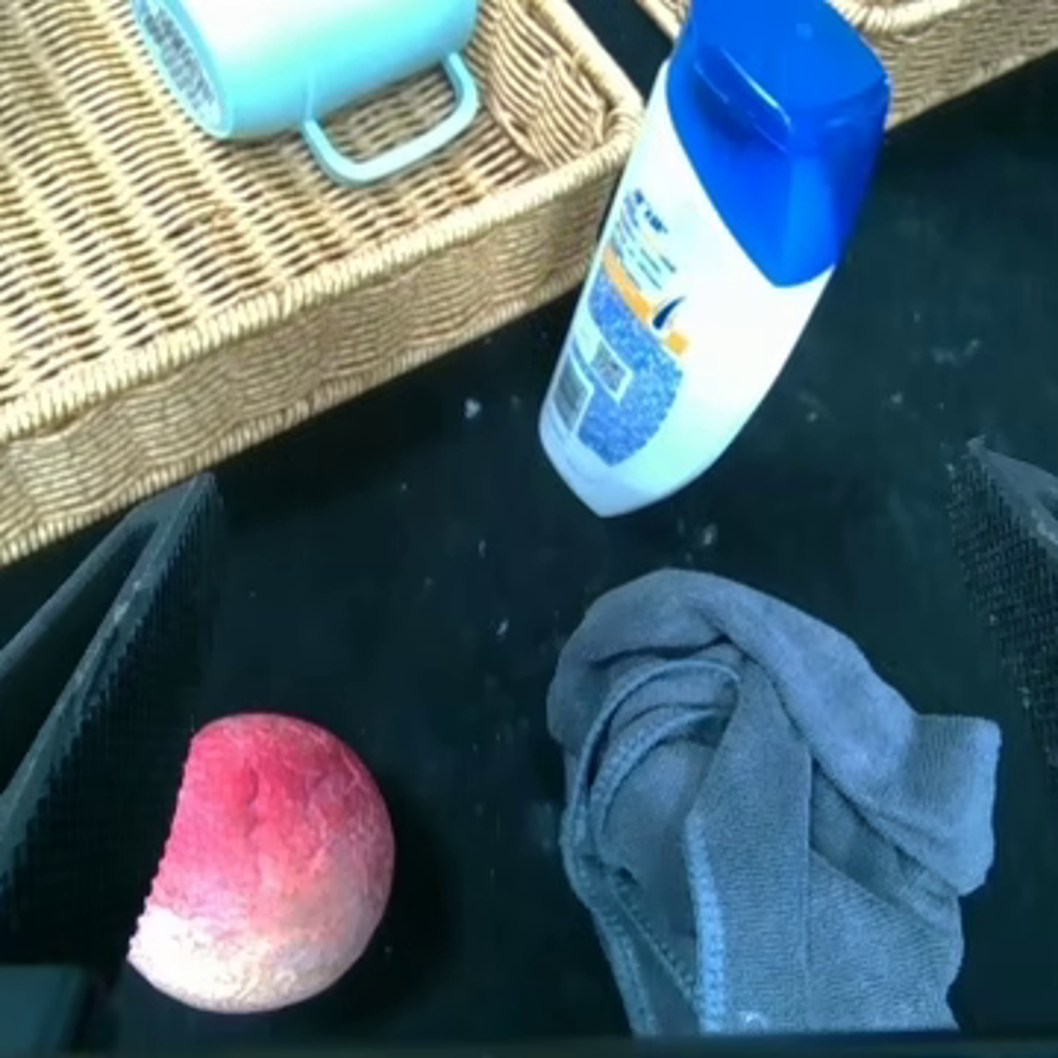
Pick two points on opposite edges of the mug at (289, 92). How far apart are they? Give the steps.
Physical size ≈ 11.0 cm
Edge pixels: (171, 92), (480, 92)
Size in the image = 480 - 171 = 309 px
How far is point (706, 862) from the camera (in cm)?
21.0
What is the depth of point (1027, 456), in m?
0.355
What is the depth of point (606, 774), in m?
0.237
